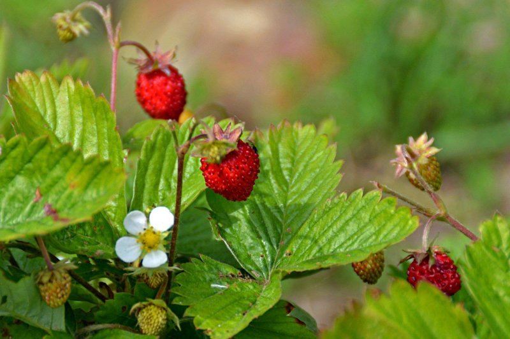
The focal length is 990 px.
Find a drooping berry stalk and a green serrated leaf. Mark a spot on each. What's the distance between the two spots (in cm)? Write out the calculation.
Drooping berry stalk: pixel (178, 200), depth ≈ 20.5 cm
Green serrated leaf: pixel (303, 210), depth ≈ 22.5 cm
Offset in the image plane ≈ 2.7 cm
Depth offset = 22.5 - 20.5 = 2.0 cm
Total distance = √(offset in the image plane² + depth offset²) = √(2.7² + 2.0²) = 3.4 cm
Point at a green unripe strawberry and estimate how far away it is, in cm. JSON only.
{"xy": [419, 162], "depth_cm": 24.2}
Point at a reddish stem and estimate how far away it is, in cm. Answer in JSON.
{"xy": [138, 47], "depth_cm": 26.4}
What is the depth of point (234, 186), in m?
0.215
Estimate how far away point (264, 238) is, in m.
0.222
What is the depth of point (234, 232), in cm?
22.3
